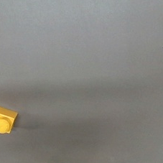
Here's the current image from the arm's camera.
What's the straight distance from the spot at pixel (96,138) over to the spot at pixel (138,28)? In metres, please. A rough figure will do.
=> 0.23 metres
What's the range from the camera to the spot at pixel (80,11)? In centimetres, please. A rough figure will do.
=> 51 centimetres
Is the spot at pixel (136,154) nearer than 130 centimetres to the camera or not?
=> yes
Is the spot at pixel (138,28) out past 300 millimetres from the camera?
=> yes
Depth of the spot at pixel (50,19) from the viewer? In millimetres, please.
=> 508 millimetres
